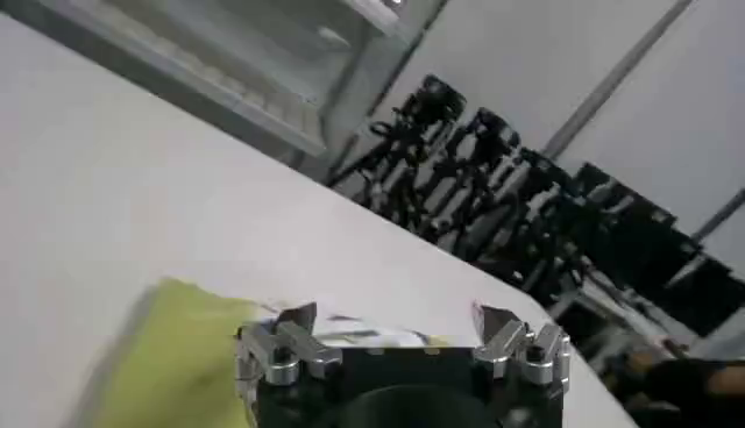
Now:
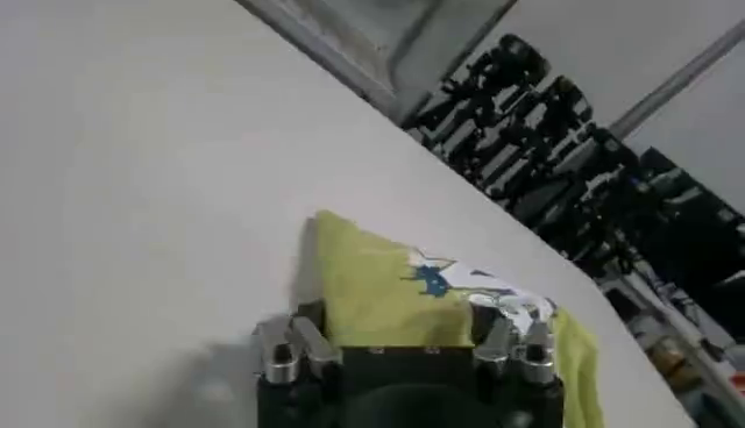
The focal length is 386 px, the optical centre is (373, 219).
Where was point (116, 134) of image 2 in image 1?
out of view
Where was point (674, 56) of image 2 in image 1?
[589, 76]
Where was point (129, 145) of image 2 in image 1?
out of view
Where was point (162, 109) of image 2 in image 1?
out of view
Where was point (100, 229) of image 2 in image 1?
out of view
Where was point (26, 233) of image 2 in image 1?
out of view
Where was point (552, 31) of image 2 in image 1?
[475, 67]
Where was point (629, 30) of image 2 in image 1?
[544, 58]
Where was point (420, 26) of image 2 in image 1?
[344, 76]
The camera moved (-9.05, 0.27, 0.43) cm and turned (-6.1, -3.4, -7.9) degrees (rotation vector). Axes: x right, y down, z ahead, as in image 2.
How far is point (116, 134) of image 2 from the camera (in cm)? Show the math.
In image 1: out of view, so can't triangulate
Depth: about 20.1 cm
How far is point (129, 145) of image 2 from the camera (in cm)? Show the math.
In image 1: out of view, so can't triangulate
Depth: about 20.2 cm
